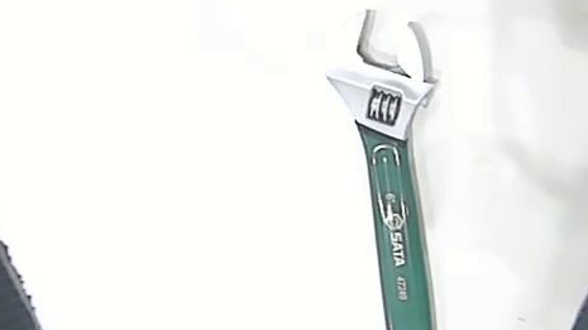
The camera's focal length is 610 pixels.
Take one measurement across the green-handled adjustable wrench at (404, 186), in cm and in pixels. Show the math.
True span ≈ 13.0 cm
Edges: (365, 12), (432, 311)
Span in the image = √((432 − 365)² + (311 − 12)²) = 306 px
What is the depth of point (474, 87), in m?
0.230
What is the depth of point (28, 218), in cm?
33.1
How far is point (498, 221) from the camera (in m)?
0.248
